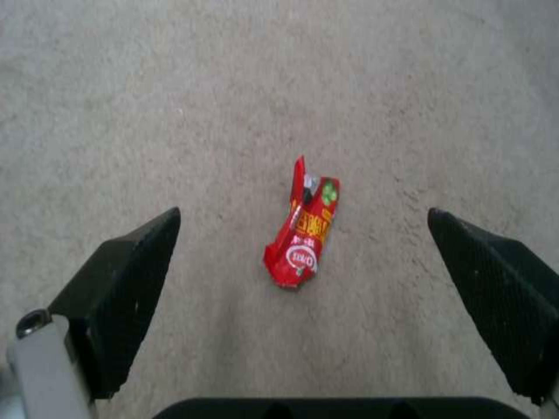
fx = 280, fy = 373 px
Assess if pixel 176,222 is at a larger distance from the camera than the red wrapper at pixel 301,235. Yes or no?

no

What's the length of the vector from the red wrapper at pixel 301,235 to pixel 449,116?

around 19.1 centimeters

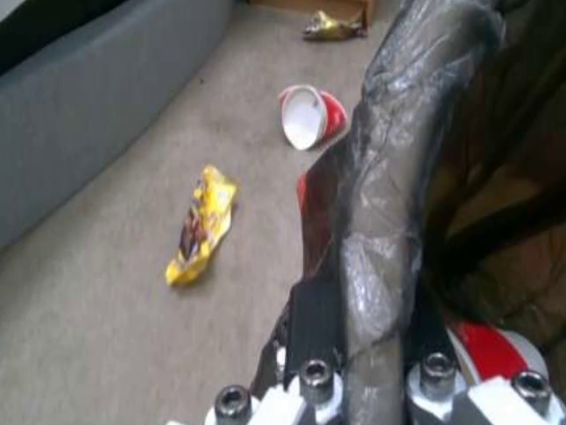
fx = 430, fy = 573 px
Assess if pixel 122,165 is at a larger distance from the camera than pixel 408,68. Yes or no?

yes

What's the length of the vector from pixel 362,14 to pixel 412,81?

around 118.6 centimeters

